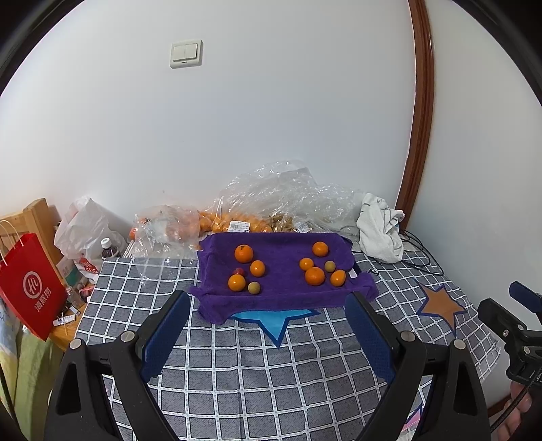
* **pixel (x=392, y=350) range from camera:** 6 cm.
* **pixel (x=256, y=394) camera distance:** 23 cm.
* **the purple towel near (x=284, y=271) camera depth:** 46 cm.
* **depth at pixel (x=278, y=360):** 29 cm.
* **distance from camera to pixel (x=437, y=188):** 54 cm.
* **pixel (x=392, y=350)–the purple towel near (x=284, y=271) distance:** 40 cm.
